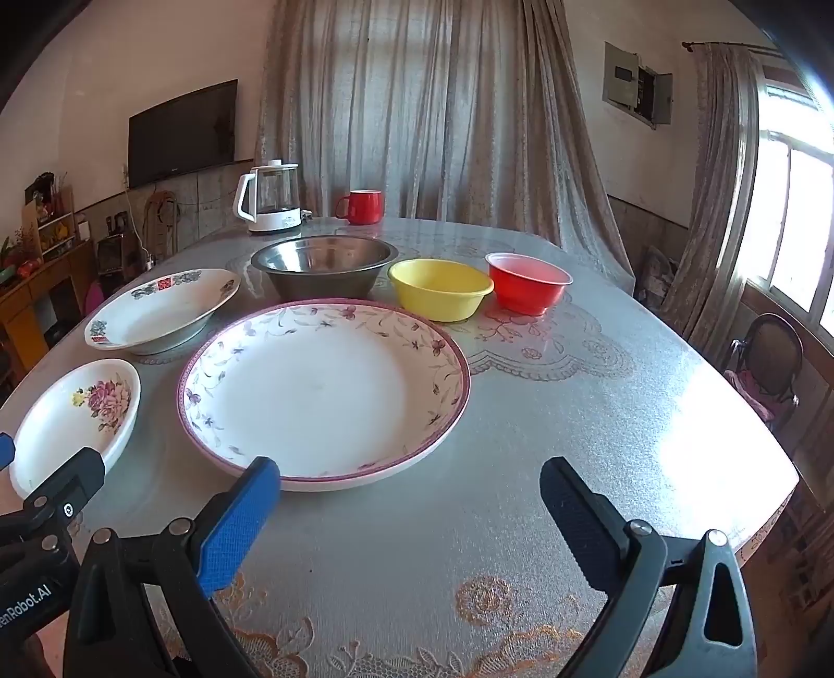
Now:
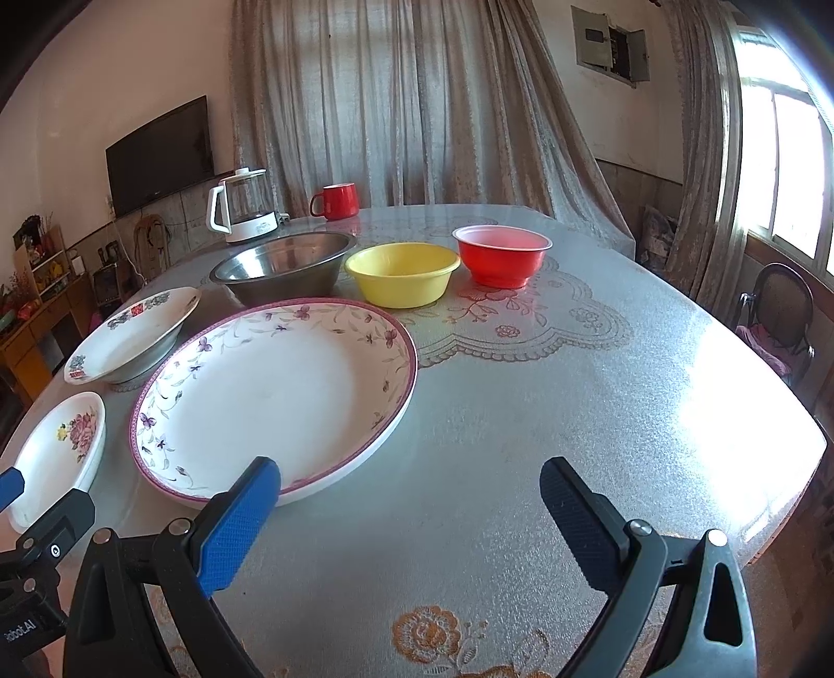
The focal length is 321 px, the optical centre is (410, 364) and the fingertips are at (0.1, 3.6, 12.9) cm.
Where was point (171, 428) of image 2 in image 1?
[216, 407]
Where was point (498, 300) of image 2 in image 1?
[521, 324]
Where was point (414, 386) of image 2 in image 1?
[469, 392]
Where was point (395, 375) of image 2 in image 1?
[445, 381]
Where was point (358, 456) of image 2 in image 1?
[426, 449]
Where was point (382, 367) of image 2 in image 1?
[429, 372]
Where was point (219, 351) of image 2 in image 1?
[263, 338]
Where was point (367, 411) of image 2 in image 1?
[420, 410]
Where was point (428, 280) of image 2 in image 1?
[464, 299]
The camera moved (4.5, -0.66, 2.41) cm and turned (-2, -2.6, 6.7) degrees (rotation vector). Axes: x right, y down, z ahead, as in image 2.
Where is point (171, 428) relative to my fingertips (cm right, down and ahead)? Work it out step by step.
Match in image 1: (216, 407)
Lens distortion: too large to triangulate
Depth by eye ≈ 17.5 cm
Right of the camera ≈ -16.7 cm
Down from the camera ≈ 4.4 cm
From the fingertips = (right, down, depth) - fingertips = (-16.7, 4.4, 17.5) - (0.1, 3.6, 12.9) = (-16.8, 0.8, 4.6) cm
Between the fingers? no
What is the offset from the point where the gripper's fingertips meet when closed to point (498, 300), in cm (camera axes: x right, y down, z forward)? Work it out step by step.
Match in image 1: (521, 324)
Lens distortion: too large to triangulate
Depth by eye ≈ 32.0 cm
Right of the camera ≈ 9.1 cm
Down from the camera ≈ -6.7 cm
From the fingertips = (right, down, depth) - fingertips = (9.1, -6.7, 32.0) - (0.1, 3.6, 12.9) = (9.0, -10.3, 19.1) cm
Between the fingers? no
